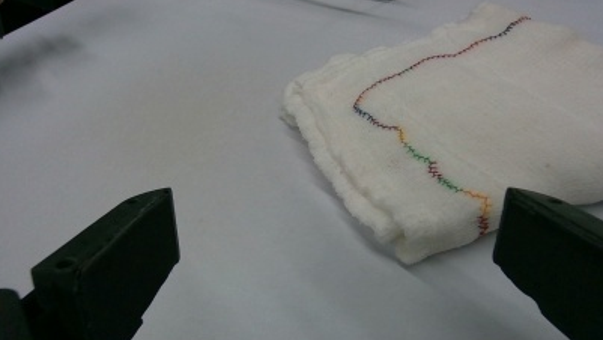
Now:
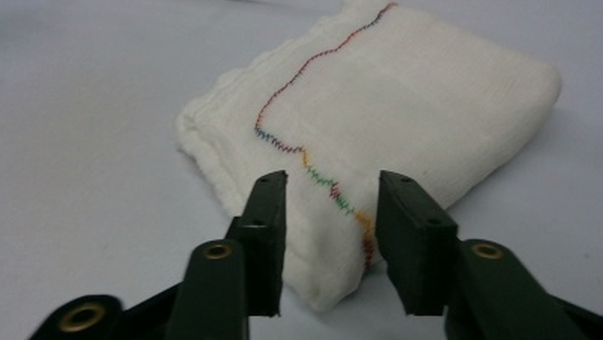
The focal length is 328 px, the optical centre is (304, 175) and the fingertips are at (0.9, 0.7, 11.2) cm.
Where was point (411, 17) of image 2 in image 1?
[546, 32]
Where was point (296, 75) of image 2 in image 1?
[407, 70]
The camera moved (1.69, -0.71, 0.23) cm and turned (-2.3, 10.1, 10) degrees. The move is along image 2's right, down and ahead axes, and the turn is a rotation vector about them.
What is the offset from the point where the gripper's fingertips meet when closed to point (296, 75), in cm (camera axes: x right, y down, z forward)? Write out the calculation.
Match in image 1: (407, 70)
Lens distortion: small
With the camera's turn undone = (407, 70) rotated by (2.3, -10.1, -10) degrees = (327, 48)
Shift in x = 327 - 296 = 31 px
Pixels from centre = 327 - 304 = 23 px
Depth = (focal length × move right - pixels from centre × move ahead) / shift = (328 × 1.69 - 23 × 0.23) / 31 = (554.32 - 5.29) / 31 = 549.03 / 31 = 17.7 cm
Right of the camera = (x - centre x) × depth / focal length = (296 - 304) × 17.7 / 328 = -0.4 cm
Down from the camera = (y - centre y) × depth / focal length = (75 - 175) × 17.7 / 328 = -5.4 cm
From the fingertips = (right, down, depth) - fingertips = (-0.4, -5.4, 17.7) - (0.9, 0.7, 11.2) = (-1.3, -6.1, 6.5) cm
Between the fingers? no
